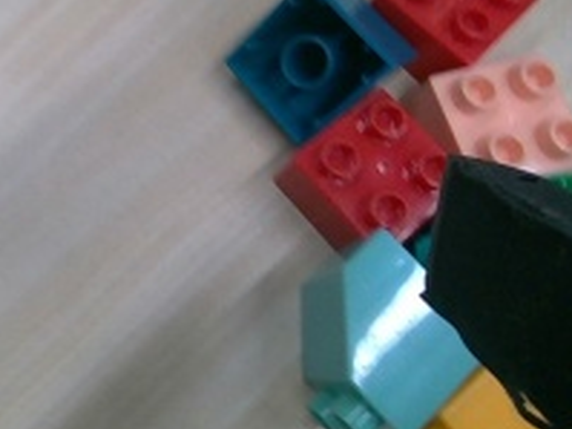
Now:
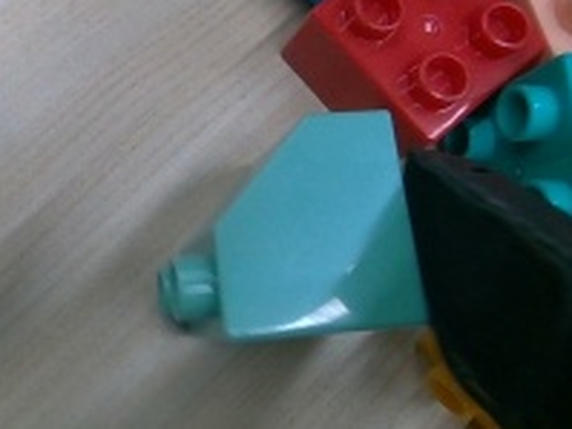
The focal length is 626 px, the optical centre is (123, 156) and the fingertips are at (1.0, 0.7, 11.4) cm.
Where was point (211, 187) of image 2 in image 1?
[223, 289]
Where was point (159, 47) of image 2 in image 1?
[180, 176]
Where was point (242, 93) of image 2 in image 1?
[244, 211]
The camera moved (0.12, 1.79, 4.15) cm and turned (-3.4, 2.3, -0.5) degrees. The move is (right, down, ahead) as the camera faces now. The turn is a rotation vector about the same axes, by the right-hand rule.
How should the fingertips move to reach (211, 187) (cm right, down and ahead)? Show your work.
In image 1: (223, 289)
Lens distortion: small
With the camera's turn undone = (223, 289) rotated by (3.4, -2.3, 0.5) degrees = (195, 251)
Parallax in y = 251 - 187 = 64 px
Pixels from centre = 251 - 156 = 95 px
Depth = (focal length * move down - pixels from centre * move ahead) / parallax = (626 * 1.79 - 95 * 4.15) / 64 = (1120.54 - 394.25) / 64 = 726.29 / 64 = 11.3 cm
Right of the camera = (x - centre x) * depth / focal length = (211 - 123) * 11.3 / 626 = 1.6 cm
Down from the camera = (y - centre y) * depth / focal length = (187 - 156) * 11.3 / 626 = 0.6 cm
Offset = (right, down, depth) - fingertips = (1.6, 0.6, 11.3) - (1.0, 0.7, 11.4) = (0.6, -0.1, -0.1) cm
Would the fingertips close on that exact spot? yes
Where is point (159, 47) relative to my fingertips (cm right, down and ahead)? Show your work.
In image 1: (180, 176)
Lens distortion: small
With the camera's turn undone = (180, 176) rotated by (3.4, -2.3, 0.5) degrees = (155, 139)
Parallax in y = 139 - 47 = 92 px
Pixels from centre = 139 - 156 = -17 px
Depth = (focal length * move down - pixels from centre * move ahead) / parallax = (626 * 1.79 - (-17) * 4.15) / 92 = (1120.54 - (-70.55)) / 92 = 1191.09 / 92 = 12.9 cm
Right of the camera = (x - centre x) * depth / focal length = (159 - 123) * 12.9 / 626 = 0.7 cm
Down from the camera = (y - centre y) * depth / focal length = (47 - 156) * 12.9 / 626 = -2.2 cm
Offset = (right, down, depth) - fingertips = (0.7, -2.2, 12.9) - (1.0, 0.7, 11.4) = (-0.3, -2.9, 1.5) cm
Would the fingertips close on that exact spot? no
